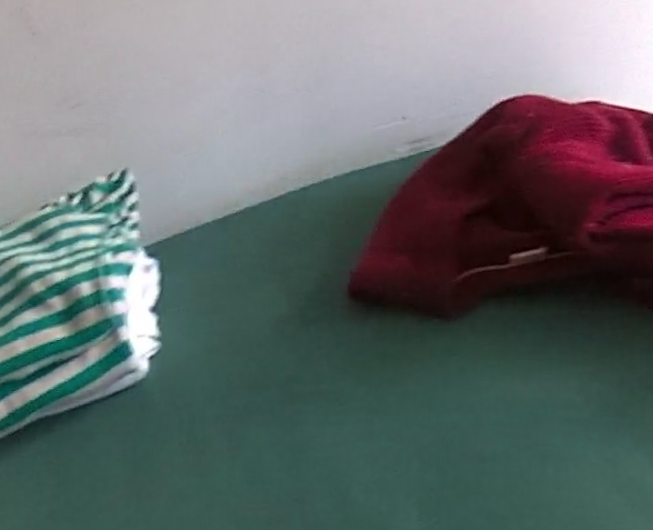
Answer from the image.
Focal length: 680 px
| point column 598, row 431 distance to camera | 29.4 cm |
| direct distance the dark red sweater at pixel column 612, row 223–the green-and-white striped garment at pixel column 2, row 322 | 36.7 cm |
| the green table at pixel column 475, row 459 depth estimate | 30.1 cm |
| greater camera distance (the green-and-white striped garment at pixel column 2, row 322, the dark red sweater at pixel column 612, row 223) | The green-and-white striped garment |
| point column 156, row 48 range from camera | 53.4 cm |
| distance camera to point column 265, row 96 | 59.5 cm |
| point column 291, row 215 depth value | 54.7 cm |
